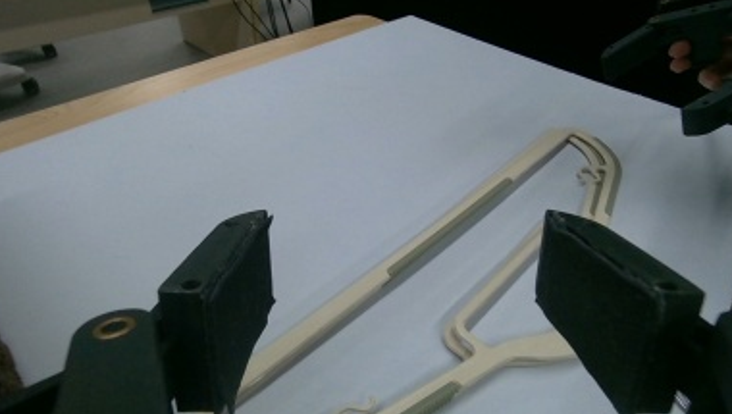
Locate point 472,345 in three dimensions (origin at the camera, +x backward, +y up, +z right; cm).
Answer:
(-24.3, -8.1, 6.2)

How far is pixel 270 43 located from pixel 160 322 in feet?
1.991

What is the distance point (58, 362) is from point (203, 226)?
0.118m

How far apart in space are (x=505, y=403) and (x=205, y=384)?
19.7cm

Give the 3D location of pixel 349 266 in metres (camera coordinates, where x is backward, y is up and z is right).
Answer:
(-0.284, -0.041, -0.011)

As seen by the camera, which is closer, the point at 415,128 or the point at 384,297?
the point at 384,297

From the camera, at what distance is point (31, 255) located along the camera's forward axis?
272 mm

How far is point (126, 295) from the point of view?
0.835 feet

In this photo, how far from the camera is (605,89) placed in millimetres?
512

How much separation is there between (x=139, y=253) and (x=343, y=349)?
0.510 feet

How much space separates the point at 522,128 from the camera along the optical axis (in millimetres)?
433

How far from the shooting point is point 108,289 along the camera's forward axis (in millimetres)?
257

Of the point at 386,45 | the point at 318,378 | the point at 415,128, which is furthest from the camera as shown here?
the point at 386,45

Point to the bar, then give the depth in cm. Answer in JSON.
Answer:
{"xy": [415, 249], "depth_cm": 29.6}

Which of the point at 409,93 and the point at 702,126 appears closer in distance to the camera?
the point at 702,126

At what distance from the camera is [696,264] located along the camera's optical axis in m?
0.306

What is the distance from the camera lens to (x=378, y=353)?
0.237 meters

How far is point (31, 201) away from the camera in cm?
30.9
